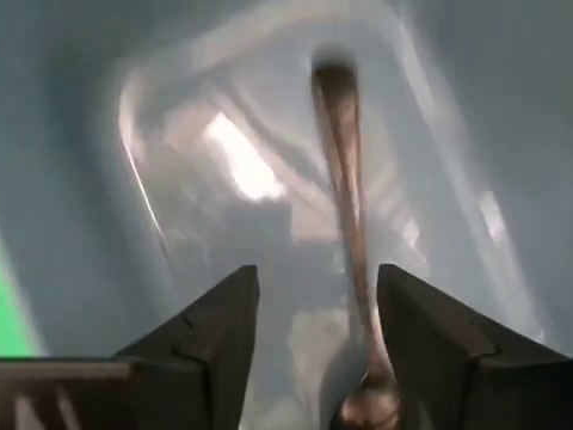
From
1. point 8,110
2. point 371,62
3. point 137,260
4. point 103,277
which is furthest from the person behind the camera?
point 371,62

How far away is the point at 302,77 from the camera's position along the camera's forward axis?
7.14 inches

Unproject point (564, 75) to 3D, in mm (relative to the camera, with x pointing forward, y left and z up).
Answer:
(133, -94, 47)

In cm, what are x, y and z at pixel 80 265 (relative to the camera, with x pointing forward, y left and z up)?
(11.9, 6.4, -1.6)

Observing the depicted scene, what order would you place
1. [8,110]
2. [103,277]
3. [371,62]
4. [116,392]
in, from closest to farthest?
[116,392], [8,110], [103,277], [371,62]

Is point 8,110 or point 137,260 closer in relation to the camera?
point 8,110

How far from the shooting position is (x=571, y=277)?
16.2 cm

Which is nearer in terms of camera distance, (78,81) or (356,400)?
(78,81)

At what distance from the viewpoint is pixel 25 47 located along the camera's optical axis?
0.111 metres

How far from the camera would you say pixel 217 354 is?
0.215ft

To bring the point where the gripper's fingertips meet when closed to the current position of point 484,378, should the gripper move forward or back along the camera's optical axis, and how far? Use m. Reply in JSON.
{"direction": "back", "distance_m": 0.050}

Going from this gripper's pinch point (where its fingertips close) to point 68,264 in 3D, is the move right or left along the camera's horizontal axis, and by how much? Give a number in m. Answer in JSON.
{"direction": "left", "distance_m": 0.073}

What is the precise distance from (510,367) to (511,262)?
0.146 meters

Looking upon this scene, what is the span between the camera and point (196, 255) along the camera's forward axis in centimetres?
17.5

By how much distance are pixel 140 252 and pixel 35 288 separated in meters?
0.070

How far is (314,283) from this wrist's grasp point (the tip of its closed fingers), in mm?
72

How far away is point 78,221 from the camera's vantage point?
0.128 metres

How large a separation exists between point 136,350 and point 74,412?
0.085 feet

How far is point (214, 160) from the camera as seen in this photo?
17.7 centimetres

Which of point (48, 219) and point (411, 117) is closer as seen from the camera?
point (48, 219)

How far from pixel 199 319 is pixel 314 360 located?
0.393 feet

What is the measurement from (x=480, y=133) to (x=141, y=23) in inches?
6.08

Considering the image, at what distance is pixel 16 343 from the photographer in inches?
6.69

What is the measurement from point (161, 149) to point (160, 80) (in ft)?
0.100

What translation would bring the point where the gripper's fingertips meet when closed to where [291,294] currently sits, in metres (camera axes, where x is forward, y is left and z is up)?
(0.069, 0.006, -0.017)

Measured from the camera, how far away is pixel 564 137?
5.58 inches

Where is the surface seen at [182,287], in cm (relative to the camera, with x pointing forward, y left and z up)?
(17.3, 4.7, -3.2)
